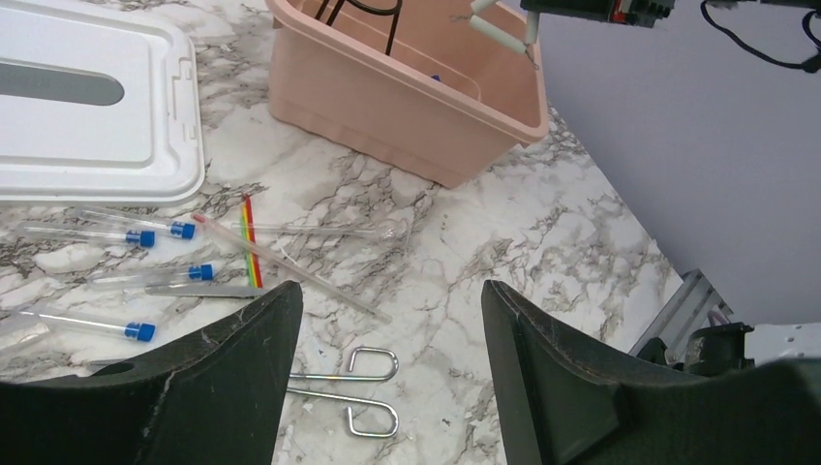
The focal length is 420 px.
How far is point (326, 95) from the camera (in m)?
0.404
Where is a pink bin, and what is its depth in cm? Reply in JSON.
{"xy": [363, 97], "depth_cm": 40.1}
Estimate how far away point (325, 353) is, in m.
0.370
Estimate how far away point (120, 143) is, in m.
0.354
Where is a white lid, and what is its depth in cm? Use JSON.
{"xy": [101, 136], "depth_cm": 34.9}
